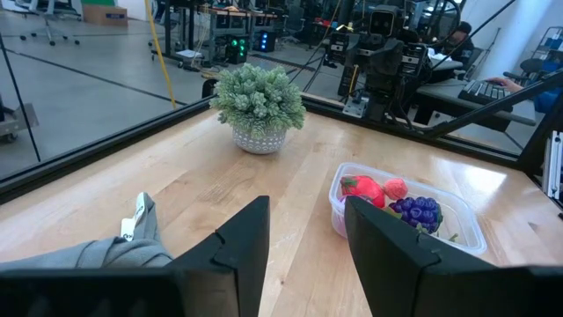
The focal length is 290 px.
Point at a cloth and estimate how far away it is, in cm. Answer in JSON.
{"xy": [114, 252], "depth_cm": 23.8}
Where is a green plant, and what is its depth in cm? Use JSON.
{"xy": [260, 106], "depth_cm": 41.9}
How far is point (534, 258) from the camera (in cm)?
37.6
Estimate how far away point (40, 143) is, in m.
1.787
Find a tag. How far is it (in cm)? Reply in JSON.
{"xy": [127, 223], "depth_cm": 29.8}
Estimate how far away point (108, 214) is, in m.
0.311
